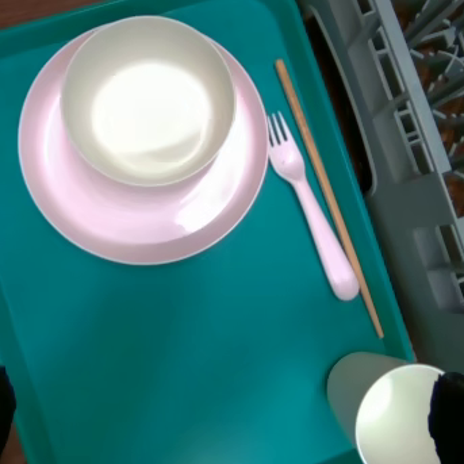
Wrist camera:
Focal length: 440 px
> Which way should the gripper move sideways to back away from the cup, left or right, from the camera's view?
left
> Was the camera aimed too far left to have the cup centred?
yes
